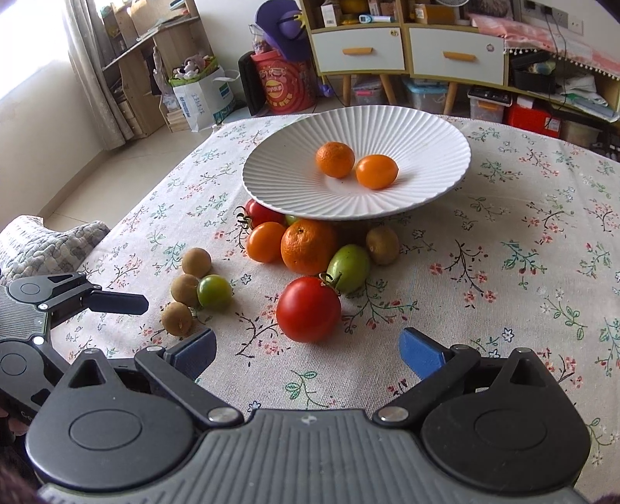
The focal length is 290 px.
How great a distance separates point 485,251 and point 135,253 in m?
0.352

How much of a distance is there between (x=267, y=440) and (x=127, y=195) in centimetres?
150.0

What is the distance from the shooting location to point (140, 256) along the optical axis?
287 mm

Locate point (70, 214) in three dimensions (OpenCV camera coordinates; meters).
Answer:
(-1.451, -0.298, 1.308)

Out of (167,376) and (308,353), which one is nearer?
(167,376)

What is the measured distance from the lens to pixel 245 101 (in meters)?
1.484

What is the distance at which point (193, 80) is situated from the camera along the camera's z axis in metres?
1.204

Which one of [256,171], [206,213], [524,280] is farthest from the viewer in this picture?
[206,213]

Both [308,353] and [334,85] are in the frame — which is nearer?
[308,353]

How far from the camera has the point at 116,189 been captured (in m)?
1.303

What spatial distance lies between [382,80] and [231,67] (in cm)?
94.6

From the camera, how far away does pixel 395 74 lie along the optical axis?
963 mm

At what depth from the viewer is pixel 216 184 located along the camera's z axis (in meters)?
0.341

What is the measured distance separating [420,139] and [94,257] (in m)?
0.426

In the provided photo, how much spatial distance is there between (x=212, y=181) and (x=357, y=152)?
18.5cm

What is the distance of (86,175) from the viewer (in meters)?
1.669

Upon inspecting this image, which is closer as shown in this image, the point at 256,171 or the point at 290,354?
the point at 290,354

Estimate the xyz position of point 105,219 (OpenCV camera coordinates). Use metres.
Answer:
(-0.950, -0.207, 1.104)

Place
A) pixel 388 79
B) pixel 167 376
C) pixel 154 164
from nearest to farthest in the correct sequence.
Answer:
pixel 167 376 < pixel 388 79 < pixel 154 164

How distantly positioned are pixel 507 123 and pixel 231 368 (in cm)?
127.3

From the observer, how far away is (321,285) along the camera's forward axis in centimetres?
17.0

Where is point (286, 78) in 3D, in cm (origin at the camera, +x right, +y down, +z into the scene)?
(-9.9, -86.1, 114.3)

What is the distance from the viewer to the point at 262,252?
0.724 feet
